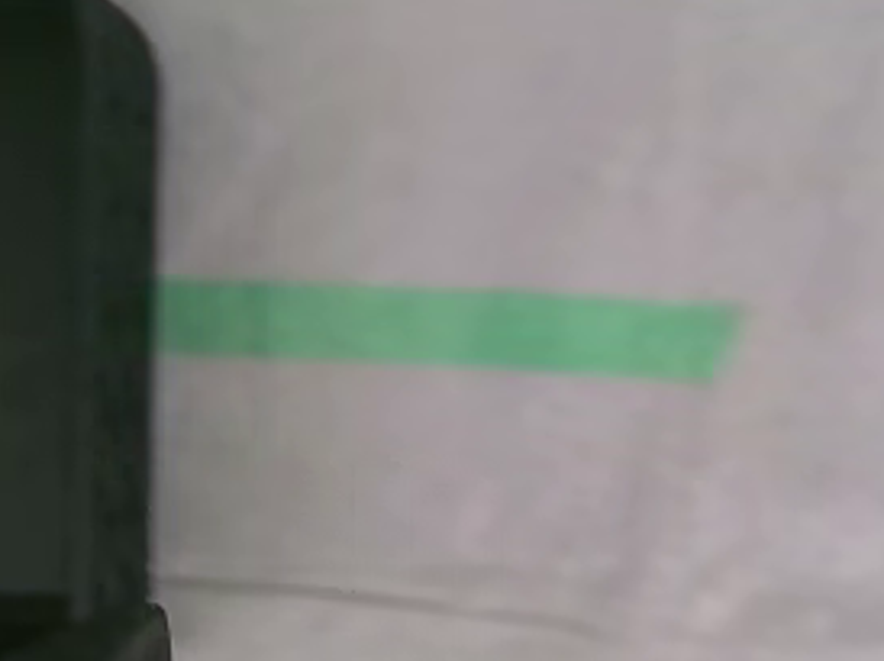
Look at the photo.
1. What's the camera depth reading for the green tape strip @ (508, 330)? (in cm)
Approximately 31.0 centimetres.
